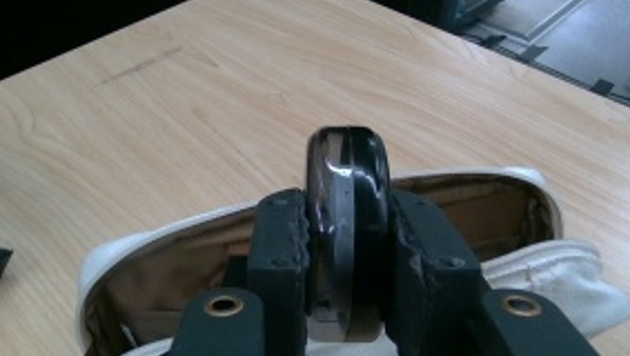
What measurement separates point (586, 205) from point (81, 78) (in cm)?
41.6

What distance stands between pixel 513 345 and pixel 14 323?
28.7 centimetres

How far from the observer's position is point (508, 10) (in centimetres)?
183.8

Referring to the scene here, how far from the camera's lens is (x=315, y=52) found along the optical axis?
458 millimetres

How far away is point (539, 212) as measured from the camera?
217 millimetres

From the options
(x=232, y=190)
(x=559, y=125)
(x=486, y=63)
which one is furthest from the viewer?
(x=486, y=63)

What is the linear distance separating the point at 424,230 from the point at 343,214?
0.01 meters

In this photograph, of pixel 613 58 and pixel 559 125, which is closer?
pixel 559 125

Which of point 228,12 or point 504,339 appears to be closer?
point 504,339

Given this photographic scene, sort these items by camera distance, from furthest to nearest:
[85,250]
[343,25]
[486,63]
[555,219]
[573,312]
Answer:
[343,25], [486,63], [85,250], [555,219], [573,312]

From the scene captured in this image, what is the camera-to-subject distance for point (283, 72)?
43.5 cm

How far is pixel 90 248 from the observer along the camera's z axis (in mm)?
300

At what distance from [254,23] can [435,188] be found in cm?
35.4

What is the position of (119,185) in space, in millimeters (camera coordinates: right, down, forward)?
(-138, 6, 338)

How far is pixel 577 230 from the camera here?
0.31 metres

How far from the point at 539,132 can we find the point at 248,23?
294 mm

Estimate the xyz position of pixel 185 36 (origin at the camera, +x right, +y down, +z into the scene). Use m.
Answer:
(-0.127, -0.138, 0.477)

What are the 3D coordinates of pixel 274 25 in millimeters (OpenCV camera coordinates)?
(-40, -153, 491)

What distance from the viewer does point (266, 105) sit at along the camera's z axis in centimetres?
40.1

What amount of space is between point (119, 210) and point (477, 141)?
0.867 ft

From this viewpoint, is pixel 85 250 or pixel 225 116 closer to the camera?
pixel 85 250

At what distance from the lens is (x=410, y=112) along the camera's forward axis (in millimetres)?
395

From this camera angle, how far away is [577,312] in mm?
164
